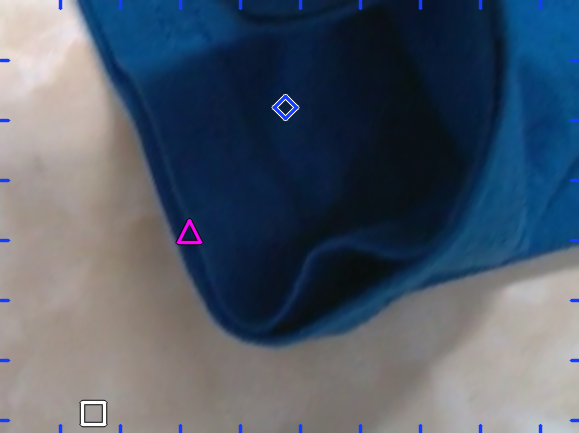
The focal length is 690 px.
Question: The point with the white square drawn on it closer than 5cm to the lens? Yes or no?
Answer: no

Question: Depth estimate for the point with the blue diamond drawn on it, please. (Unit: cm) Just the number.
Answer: 11.6

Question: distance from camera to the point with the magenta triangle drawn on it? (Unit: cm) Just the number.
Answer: 11.7

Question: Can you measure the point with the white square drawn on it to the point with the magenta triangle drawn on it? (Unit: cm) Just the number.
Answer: 3.5

